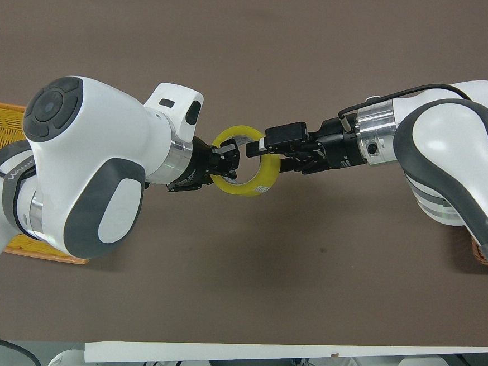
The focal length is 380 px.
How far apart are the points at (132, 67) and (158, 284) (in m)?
0.490
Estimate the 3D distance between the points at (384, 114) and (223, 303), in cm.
54.5
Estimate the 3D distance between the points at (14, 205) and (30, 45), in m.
0.648
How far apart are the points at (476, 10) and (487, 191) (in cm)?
73.0
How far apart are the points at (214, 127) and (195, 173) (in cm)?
35.9
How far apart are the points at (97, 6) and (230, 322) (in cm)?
76.9
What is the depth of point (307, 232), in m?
0.842
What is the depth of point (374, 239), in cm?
84.2
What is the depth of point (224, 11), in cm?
88.1
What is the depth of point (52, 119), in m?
0.340
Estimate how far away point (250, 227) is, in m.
0.841
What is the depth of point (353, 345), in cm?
81.7
